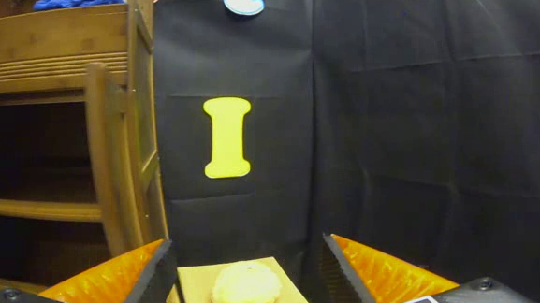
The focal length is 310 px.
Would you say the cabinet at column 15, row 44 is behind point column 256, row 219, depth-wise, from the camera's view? No
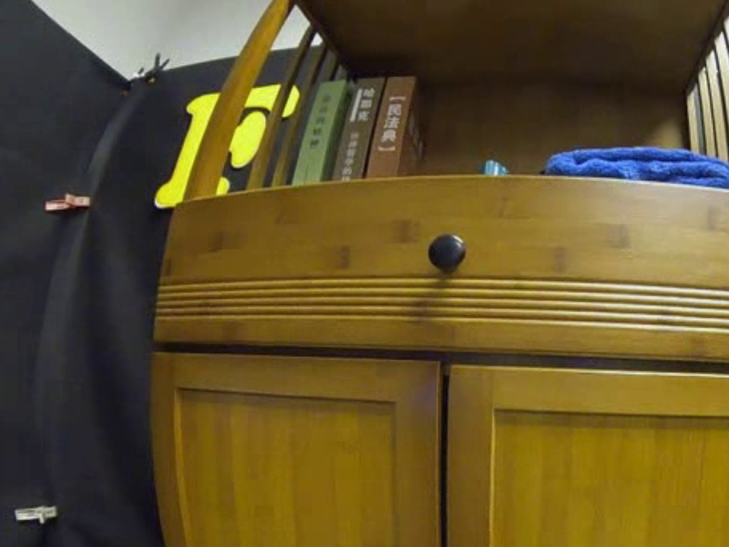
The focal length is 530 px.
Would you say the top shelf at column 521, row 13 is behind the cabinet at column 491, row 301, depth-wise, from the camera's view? Yes
